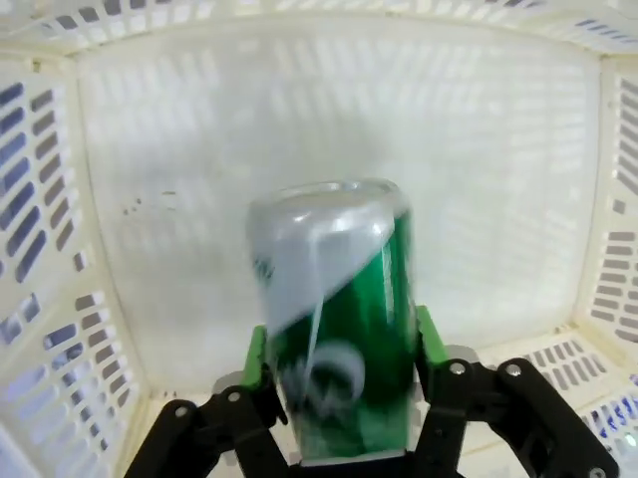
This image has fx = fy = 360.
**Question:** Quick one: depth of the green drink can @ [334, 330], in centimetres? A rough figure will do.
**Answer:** roughly 10 centimetres

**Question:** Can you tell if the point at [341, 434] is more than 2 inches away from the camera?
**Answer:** yes

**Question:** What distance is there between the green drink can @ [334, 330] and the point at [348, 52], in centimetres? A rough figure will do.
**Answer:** roughly 15 centimetres

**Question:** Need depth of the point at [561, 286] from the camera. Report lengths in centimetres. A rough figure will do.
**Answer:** roughly 25 centimetres

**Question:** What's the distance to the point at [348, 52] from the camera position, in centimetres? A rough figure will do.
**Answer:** roughly 18 centimetres

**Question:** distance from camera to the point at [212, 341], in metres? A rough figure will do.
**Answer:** roughly 0.23 metres

